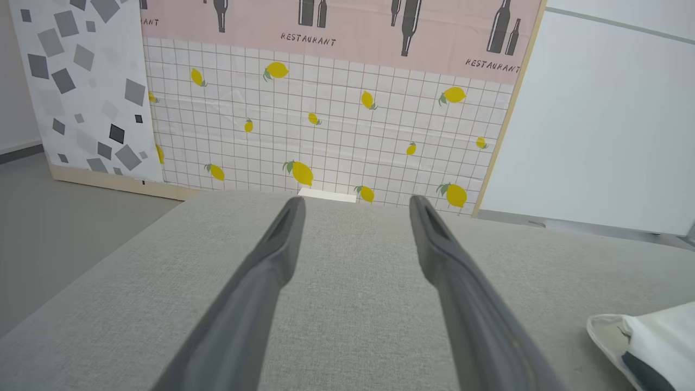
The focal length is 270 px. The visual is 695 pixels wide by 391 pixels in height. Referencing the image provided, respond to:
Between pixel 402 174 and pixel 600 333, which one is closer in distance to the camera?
pixel 600 333

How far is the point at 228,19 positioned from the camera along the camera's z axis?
2.700ft

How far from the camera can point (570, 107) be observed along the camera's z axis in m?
1.02

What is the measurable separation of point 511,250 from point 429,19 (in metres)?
0.72

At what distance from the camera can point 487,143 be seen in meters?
0.91

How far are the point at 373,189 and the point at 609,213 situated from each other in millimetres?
1129

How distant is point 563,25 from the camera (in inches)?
36.52

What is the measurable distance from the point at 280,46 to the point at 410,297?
0.84m

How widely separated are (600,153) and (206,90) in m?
1.59

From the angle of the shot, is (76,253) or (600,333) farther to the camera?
(76,253)

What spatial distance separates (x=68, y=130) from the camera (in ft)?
3.41

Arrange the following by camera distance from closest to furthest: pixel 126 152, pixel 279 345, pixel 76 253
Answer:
pixel 279 345, pixel 76 253, pixel 126 152

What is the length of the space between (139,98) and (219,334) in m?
1.20

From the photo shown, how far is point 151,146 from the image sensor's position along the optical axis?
102.5 centimetres

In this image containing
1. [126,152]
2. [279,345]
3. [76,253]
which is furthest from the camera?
[126,152]

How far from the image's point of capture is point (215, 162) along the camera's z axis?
1.03 m

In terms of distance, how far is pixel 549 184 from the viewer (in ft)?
3.74

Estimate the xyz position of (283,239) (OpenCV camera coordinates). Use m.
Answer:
(-0.020, 0.018, 0.086)

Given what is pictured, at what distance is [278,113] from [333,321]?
80.6cm

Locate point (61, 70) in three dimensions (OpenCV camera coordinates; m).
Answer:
(-1.065, -0.424, 0.932)

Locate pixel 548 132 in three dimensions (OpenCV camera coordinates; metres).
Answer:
(0.833, -0.211, 1.063)

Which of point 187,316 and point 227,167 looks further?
point 227,167

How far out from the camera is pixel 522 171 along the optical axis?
1129mm
